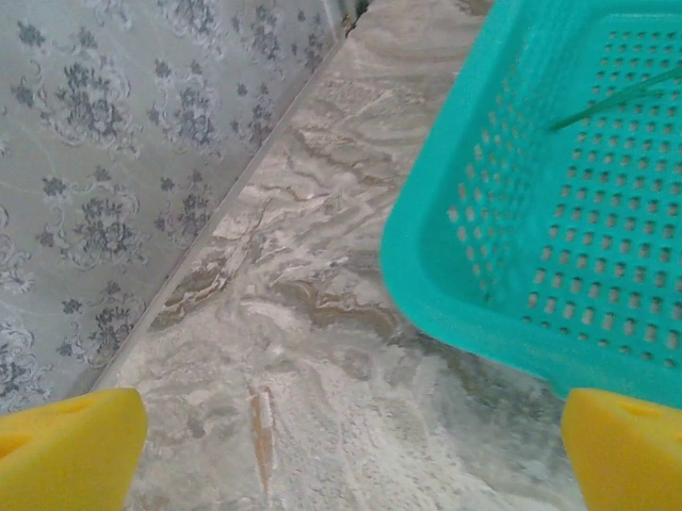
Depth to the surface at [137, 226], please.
Depth: 32.7 centimeters.
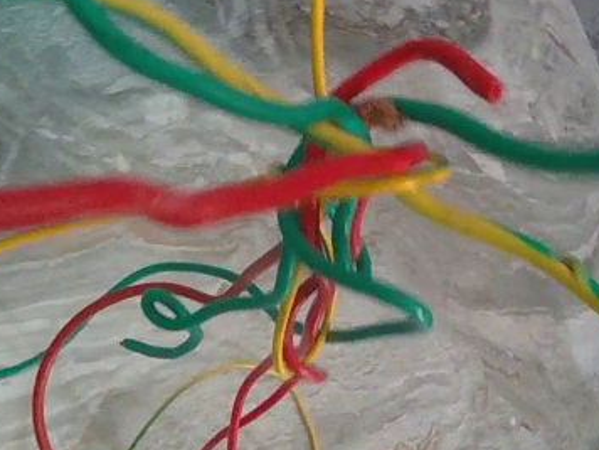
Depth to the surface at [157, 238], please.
Depth: 29.1 centimeters.
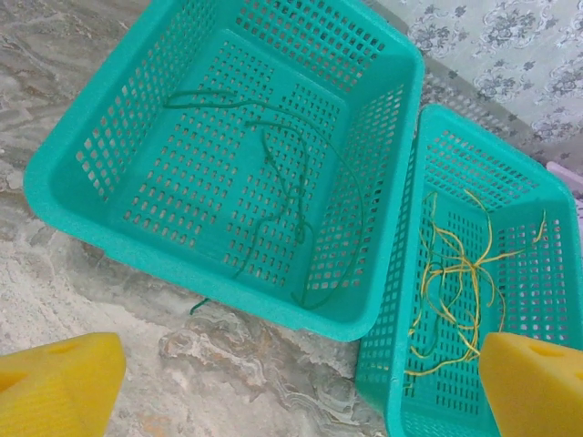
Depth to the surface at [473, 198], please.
Depth: 49.9 centimeters.
